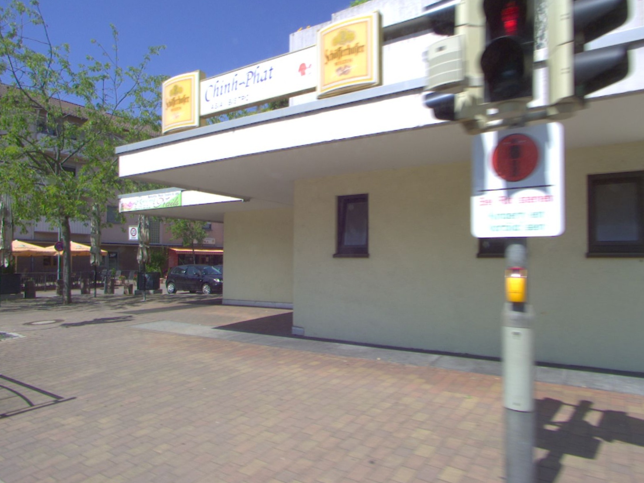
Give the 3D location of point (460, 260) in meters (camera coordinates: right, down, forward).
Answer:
(2.00, 0.26, 6.19)

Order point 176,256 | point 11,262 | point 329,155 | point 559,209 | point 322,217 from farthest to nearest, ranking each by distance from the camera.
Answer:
point 176,256
point 11,262
point 322,217
point 329,155
point 559,209

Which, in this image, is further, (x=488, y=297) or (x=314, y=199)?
(x=314, y=199)

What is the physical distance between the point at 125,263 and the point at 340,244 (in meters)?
33.1

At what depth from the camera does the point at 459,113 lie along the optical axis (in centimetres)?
252

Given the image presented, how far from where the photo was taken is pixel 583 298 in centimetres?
540

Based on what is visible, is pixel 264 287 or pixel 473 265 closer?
pixel 473 265

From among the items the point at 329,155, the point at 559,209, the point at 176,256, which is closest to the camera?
the point at 559,209

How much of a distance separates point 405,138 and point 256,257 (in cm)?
790

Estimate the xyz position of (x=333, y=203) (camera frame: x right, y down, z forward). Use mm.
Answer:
(185, -628, 7312)

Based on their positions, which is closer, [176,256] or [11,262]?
[11,262]

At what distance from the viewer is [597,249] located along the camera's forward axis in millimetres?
5425

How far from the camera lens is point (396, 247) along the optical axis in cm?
670

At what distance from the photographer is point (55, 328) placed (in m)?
8.28

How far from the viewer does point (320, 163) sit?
6.35m

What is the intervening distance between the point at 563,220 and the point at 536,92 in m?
0.63

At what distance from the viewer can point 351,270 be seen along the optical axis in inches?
279

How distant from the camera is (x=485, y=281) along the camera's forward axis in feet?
19.7

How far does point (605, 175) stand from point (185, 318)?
8.23m

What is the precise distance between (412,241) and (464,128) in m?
4.05

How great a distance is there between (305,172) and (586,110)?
4983mm

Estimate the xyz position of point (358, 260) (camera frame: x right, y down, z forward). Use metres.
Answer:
(0.60, 0.30, 7.03)

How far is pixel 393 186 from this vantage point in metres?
6.76
